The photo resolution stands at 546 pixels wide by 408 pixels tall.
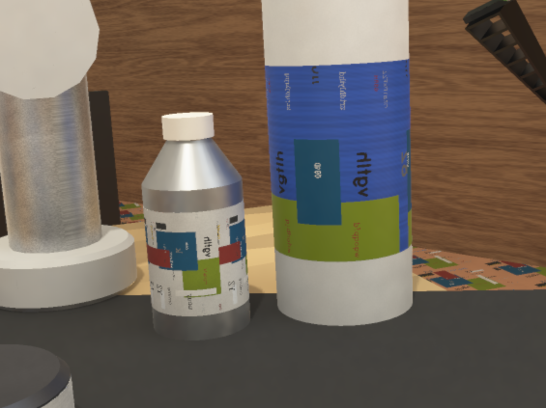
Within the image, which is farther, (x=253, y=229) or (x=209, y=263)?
(x=253, y=229)

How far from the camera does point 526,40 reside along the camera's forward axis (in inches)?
26.09

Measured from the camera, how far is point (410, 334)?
18.03 inches

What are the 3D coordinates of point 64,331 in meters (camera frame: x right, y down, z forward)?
(-0.129, 0.079, 0.492)

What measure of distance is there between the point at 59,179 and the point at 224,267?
14.6 centimetres

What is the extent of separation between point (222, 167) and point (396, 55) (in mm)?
120

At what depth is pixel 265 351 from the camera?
0.444 m

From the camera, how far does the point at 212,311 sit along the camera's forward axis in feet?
1.521

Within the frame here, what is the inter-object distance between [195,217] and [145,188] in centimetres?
3.6

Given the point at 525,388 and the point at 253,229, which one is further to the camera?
the point at 253,229

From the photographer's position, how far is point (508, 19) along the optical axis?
2.136 ft

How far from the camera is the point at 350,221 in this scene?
0.462 m

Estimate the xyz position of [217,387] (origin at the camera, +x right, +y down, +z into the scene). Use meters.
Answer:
(-0.028, 0.093, 0.402)

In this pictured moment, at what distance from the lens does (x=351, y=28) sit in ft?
1.443

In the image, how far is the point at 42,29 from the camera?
50.0 centimetres

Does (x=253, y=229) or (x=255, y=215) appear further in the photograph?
(x=255, y=215)

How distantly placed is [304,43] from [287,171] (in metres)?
0.076
